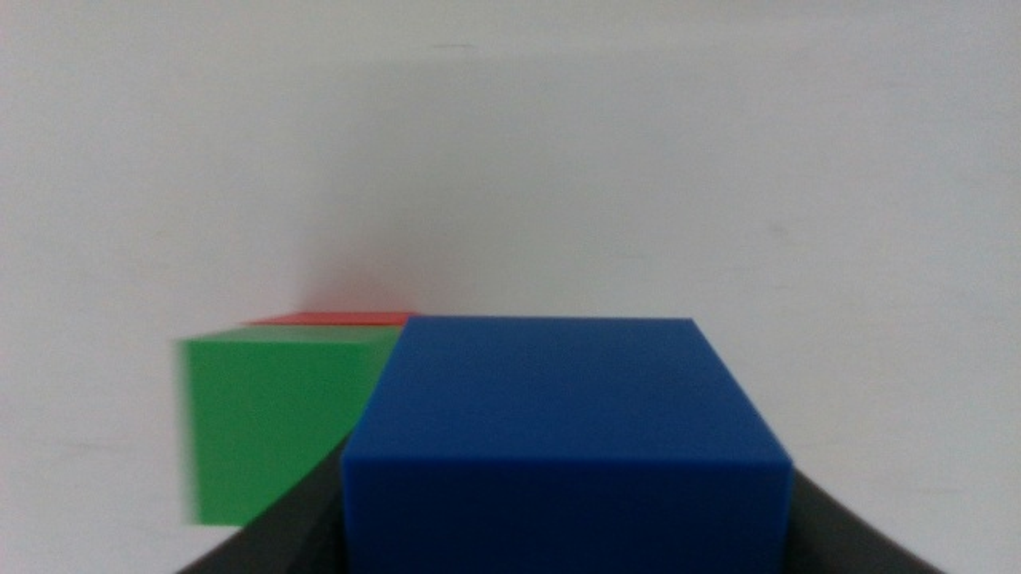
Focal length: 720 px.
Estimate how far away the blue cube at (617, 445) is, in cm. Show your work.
Physical size ≈ 5.8 cm
Endpoints: (348, 445), (780, 445)
Apparent size = 780 − 348 = 432 px
Distance from the camera = focal length × physical size / apparent size = 720 × 5.8 / 432 = 9.7 cm
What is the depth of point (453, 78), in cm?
28.3
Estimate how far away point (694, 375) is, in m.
0.123
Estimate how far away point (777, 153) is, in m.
0.280
